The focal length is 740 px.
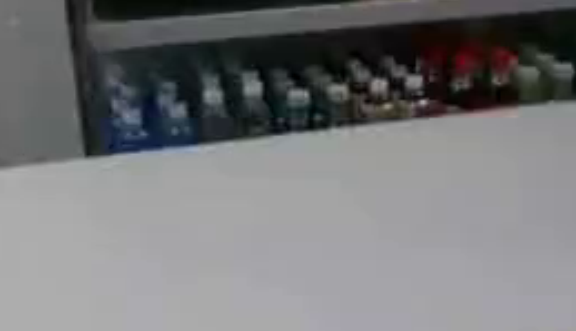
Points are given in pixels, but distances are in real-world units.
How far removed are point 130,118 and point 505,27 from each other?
2.563 ft

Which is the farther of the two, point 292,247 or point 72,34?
point 72,34

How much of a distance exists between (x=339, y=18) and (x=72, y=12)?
0.430 m

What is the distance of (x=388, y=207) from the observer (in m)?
0.407

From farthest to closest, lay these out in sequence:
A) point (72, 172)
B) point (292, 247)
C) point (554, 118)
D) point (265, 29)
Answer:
point (265, 29) → point (554, 118) → point (72, 172) → point (292, 247)

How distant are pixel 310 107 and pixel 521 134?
0.834m

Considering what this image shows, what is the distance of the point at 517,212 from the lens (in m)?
0.401

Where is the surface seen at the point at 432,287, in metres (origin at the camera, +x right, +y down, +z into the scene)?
(0.063, 0.055, 0.332)

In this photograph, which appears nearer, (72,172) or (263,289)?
(263,289)

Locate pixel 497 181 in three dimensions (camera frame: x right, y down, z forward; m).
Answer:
(0.117, 0.010, 0.436)

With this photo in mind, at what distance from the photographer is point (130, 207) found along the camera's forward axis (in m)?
0.407

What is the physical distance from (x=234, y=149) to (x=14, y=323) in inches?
8.30

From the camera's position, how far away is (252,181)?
1.435 feet

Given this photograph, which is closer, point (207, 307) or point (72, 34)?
point (207, 307)

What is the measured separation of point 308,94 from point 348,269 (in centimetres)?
103.1

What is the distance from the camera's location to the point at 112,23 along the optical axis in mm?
1172

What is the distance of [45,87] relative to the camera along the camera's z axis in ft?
5.548

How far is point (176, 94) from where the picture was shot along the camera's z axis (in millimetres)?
1309

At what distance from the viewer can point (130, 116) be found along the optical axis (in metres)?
1.238

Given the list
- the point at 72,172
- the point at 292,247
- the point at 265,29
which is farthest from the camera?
the point at 265,29

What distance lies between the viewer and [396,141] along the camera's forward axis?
0.496 meters

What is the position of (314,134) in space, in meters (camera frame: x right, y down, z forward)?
(0.016, -0.020, 0.507)

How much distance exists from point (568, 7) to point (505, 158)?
3.639 feet
